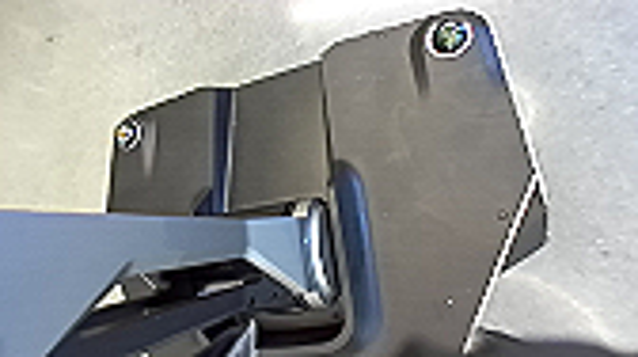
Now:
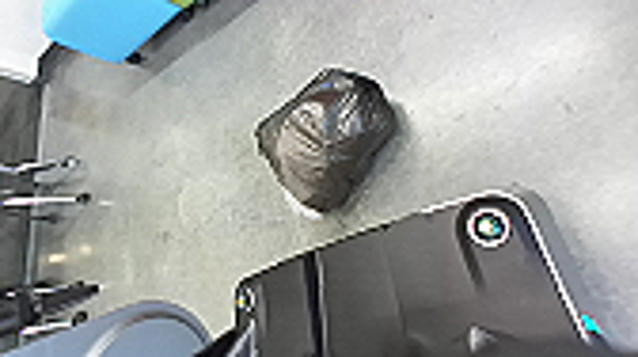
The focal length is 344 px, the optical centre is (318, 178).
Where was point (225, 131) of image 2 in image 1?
out of view
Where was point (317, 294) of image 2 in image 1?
[226, 130]
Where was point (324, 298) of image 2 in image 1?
[234, 136]
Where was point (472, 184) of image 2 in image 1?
hidden
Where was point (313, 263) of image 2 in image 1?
[226, 98]
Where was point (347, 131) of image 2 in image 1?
out of view
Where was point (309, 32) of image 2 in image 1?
out of view
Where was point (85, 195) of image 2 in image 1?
out of view
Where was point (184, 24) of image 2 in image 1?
out of view
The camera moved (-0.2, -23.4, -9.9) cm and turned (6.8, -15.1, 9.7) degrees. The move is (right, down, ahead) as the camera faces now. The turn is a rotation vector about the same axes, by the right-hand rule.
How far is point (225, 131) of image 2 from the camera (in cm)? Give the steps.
Same point in image 1: out of view, so can't triangulate
Depth by eye ≈ 134.4 cm
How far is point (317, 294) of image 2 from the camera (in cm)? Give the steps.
Same point in image 1: (226, 130)
Lens distortion: small
Corrected for the turn = (226, 130) rotated by (-6.8, 15.1, -9.7) degrees = (316, 180)
Shift in y = 180 − 294 = -114 px
Pixels from centre = 180 − 178 = 2 px
Depth = (focal length × move down − pixels from centre × move ahead) / shift = (344 × (-23.4) − 2 × (-9.9)) / (-114) = (-8049.6 − (-19.8)) / (-114) = -8029.8 / (-114) = 70.4 cm
